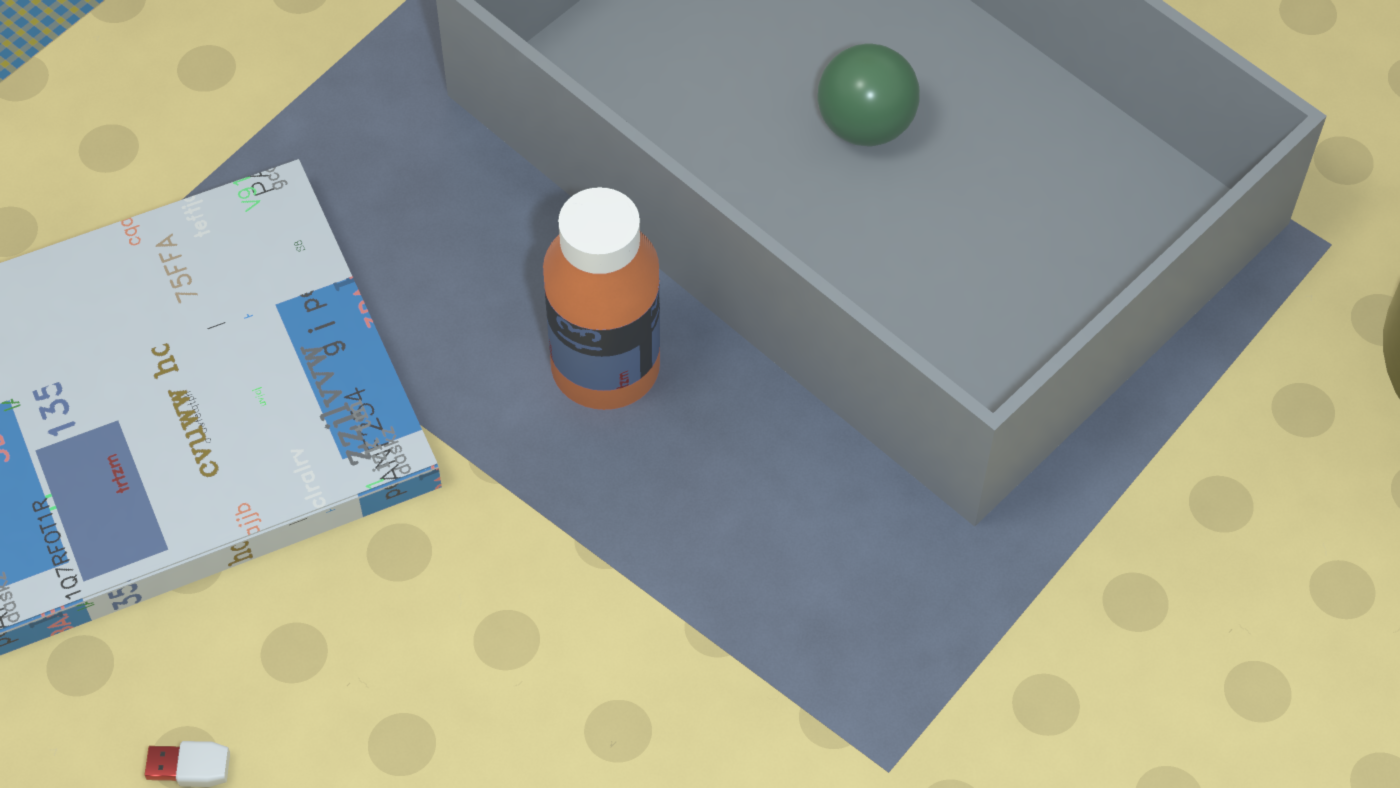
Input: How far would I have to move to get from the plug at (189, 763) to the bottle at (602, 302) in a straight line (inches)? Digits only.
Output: 9.0
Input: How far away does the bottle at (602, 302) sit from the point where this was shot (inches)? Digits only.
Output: 39.0
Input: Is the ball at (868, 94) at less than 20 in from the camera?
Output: no
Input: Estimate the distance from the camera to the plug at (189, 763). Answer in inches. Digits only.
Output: 38.0
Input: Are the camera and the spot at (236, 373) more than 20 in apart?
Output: yes
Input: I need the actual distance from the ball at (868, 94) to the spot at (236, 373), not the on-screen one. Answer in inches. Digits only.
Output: 11.0
